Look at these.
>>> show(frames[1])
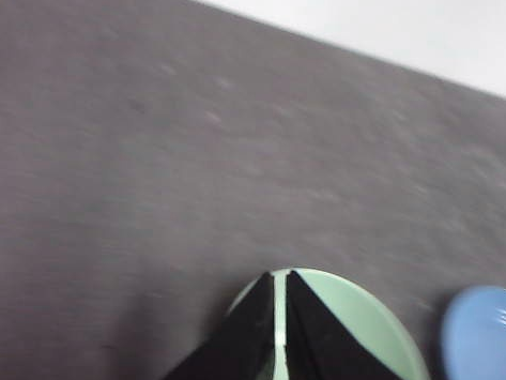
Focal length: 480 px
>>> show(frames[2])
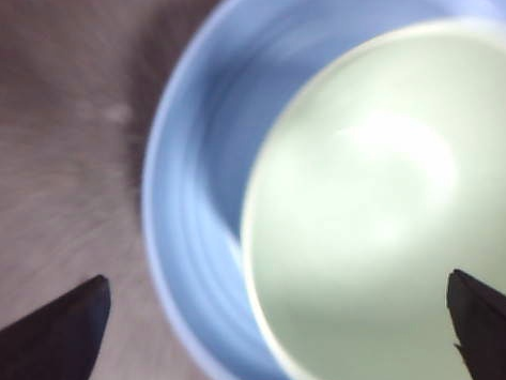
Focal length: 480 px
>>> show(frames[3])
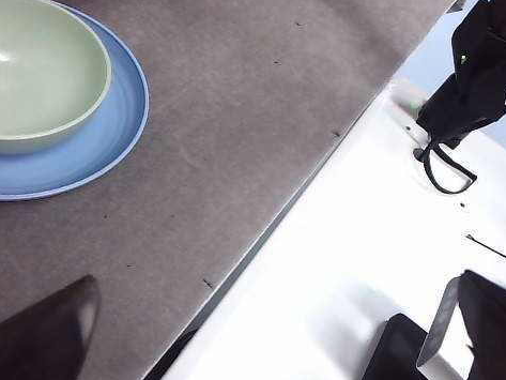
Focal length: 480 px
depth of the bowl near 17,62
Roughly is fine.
41 centimetres

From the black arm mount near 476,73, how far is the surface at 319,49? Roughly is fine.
18 centimetres

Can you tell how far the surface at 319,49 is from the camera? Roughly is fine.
57 centimetres

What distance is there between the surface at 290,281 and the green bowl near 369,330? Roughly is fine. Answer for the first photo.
25 centimetres

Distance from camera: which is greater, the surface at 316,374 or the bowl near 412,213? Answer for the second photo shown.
the bowl near 412,213

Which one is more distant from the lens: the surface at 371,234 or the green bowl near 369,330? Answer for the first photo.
the surface at 371,234

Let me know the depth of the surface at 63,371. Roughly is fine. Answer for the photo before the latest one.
11 centimetres

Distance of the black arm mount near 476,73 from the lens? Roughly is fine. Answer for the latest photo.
46 centimetres

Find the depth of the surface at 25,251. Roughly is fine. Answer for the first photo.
34 centimetres

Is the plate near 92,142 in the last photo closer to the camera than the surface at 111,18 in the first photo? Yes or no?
yes

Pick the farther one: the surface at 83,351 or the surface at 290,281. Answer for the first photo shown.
the surface at 83,351

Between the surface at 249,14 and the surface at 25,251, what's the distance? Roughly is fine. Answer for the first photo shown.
51 centimetres

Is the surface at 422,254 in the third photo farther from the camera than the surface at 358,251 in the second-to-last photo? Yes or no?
yes

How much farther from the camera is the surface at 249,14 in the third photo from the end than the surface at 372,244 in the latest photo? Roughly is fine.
27 centimetres

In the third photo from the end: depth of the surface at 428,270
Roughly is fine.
48 centimetres

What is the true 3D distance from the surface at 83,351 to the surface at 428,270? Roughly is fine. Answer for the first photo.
32 centimetres

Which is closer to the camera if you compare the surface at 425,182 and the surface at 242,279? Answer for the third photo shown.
the surface at 242,279

